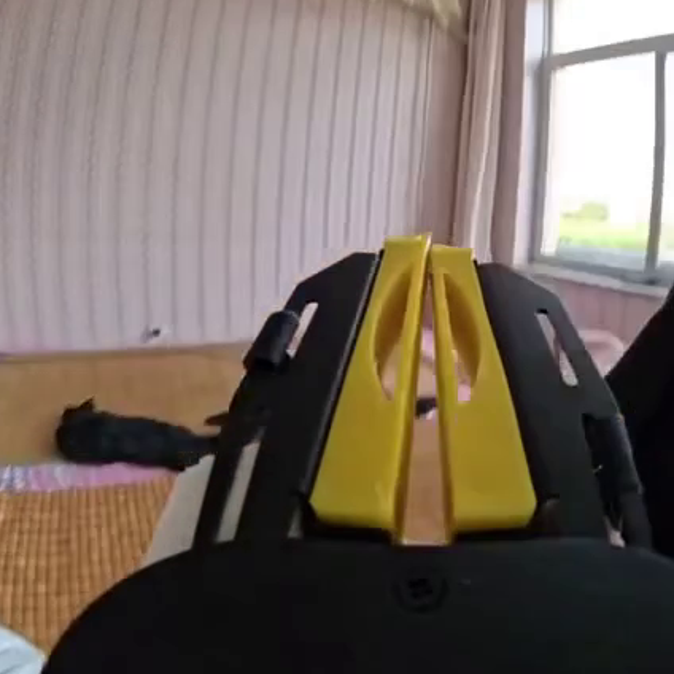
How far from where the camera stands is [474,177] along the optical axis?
2.779m

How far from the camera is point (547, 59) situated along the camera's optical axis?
245.9cm

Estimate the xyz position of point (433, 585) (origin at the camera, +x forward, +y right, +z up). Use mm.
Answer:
(54, 11, -33)

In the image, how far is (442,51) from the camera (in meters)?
2.604

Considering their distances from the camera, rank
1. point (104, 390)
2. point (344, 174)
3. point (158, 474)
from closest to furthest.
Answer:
point (158, 474), point (104, 390), point (344, 174)

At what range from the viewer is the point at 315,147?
8.157ft

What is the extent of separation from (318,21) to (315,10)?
7.1cm

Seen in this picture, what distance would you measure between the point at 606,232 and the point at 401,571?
2.891 metres

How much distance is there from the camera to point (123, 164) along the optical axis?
2.072 meters

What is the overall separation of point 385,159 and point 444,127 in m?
0.547

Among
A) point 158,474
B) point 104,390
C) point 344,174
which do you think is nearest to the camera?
point 158,474

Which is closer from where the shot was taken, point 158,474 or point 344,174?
point 158,474

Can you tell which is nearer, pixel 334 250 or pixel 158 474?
pixel 158 474

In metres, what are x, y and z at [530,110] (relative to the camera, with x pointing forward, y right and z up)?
(2.566, 1.283, 1.517)

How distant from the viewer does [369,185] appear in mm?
2725

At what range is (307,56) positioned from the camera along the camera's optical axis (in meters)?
2.264

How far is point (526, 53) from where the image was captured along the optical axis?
241.6 cm

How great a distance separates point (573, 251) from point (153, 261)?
252.9 centimetres

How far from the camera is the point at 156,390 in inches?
73.35

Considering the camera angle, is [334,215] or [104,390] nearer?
[104,390]

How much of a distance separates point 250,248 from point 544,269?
6.002 ft

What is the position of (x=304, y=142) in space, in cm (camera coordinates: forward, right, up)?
(245.0, -22.1, 110.8)
